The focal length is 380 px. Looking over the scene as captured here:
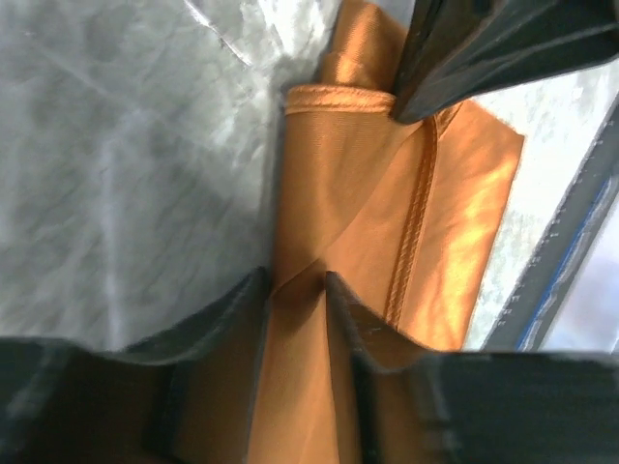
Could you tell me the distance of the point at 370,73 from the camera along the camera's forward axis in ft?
0.477

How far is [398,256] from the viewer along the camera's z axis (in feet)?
0.638

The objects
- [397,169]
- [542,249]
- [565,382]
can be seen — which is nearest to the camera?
[565,382]

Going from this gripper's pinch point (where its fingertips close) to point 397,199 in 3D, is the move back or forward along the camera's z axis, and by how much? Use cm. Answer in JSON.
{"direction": "forward", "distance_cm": 3.3}

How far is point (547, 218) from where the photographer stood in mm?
319

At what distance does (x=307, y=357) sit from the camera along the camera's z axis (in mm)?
161

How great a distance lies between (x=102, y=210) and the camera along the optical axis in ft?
0.366

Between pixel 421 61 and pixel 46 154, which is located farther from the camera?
pixel 421 61

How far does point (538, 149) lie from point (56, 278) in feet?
0.984

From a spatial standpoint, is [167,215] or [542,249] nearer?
[167,215]

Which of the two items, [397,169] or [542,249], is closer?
[397,169]

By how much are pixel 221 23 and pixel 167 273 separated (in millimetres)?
83

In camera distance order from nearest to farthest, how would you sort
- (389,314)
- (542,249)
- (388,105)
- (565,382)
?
1. (565,382)
2. (388,105)
3. (389,314)
4. (542,249)

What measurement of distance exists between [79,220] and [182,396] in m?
0.071

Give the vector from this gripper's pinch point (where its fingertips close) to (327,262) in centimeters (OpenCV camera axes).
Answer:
(1.4, -0.6, 0.9)

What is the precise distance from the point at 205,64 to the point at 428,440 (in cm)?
11.7

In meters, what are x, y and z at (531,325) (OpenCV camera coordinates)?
(0.211, 0.086, 0.355)

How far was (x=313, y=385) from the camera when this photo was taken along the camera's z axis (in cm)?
16.8

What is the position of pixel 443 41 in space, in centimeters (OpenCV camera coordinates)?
(4.1, -5.8, 11.3)

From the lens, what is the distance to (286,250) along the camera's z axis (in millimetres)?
144

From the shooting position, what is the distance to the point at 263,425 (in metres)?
0.160

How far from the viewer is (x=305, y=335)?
157mm

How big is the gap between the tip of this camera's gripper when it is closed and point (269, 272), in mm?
11

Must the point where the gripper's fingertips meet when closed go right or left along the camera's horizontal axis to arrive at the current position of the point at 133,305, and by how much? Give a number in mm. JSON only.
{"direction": "left", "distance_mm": 52}

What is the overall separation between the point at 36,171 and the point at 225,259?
0.065 m

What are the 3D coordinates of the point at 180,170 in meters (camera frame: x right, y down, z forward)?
(-0.041, -0.021, 0.122)

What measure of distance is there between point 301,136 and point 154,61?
52 millimetres
